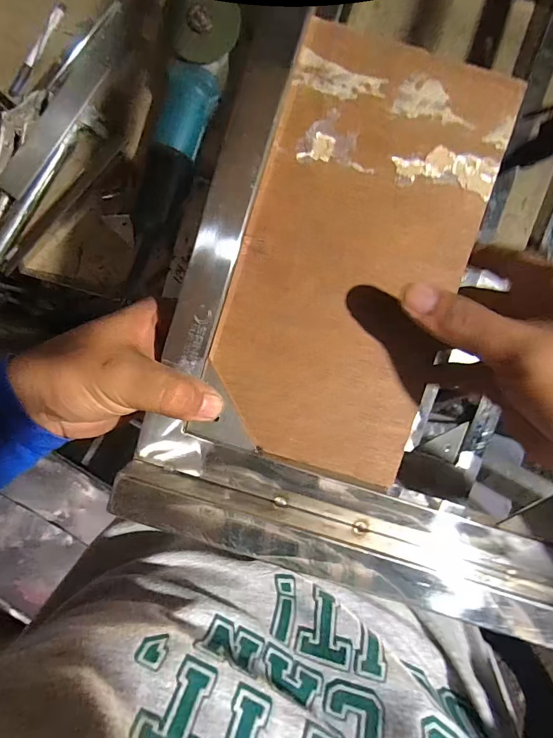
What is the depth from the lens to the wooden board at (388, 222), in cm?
24.3
